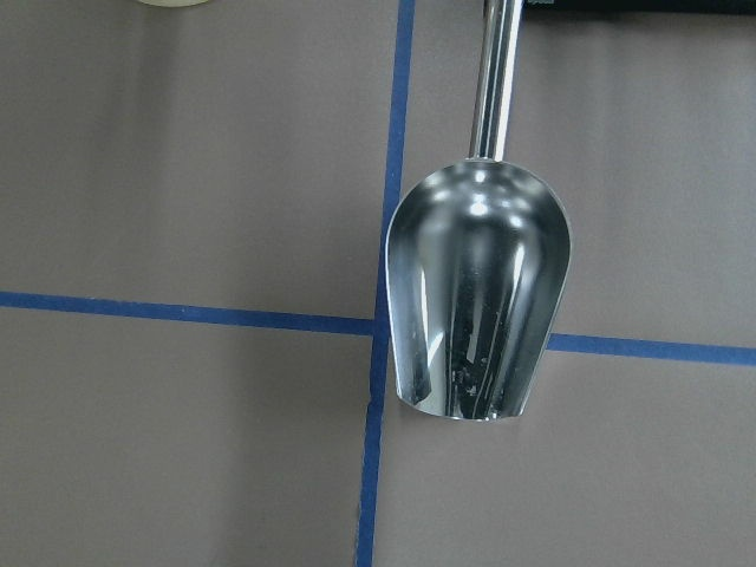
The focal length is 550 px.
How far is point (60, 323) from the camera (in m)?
0.36
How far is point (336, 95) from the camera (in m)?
0.35
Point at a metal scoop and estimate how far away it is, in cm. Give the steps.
Position in the image: (478, 239)
Edges: (396, 210), (562, 210)
Size in pixels = 562 - 396 = 166 px
True size ~ 8.6 cm
Distance = focal length * true size / size in pixels = 550 * 8.6 / 166 = 28.5 cm
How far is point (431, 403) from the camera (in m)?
0.31
